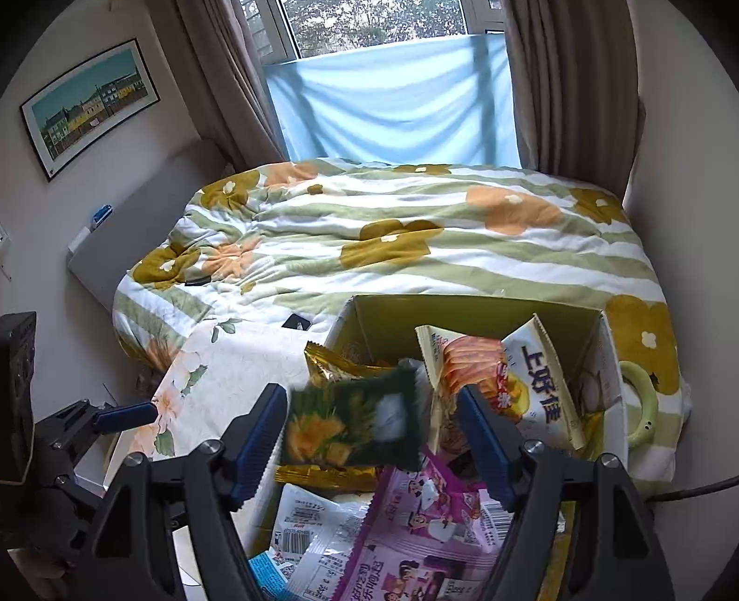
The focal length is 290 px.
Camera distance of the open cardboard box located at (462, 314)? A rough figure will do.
about 25 cm

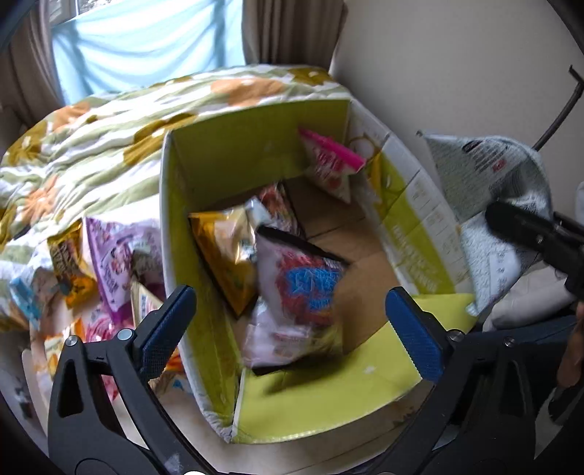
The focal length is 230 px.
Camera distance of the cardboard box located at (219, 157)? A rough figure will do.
about 27 cm

